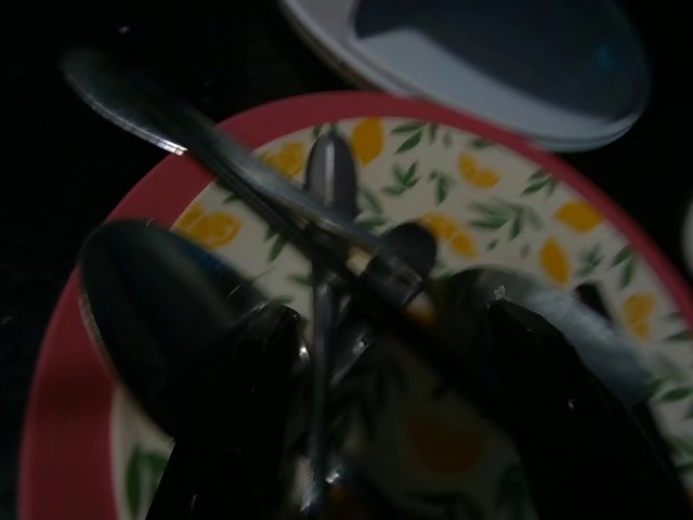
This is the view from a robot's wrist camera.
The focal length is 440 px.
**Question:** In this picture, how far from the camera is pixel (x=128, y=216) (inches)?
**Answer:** That's 4.8in.

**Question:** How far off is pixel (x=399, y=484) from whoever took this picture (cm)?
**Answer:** Roughly 11.7cm from the viewpoint.

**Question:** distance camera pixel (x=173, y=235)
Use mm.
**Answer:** Pixel (x=173, y=235) sits about 118mm away.

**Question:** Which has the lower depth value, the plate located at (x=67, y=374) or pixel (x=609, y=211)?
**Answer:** Pretty sure it's the plate located at (x=67, y=374).

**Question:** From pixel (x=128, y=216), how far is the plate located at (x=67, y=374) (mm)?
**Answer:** Estimated: 44mm.

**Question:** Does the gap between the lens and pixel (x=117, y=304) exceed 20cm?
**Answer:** No.

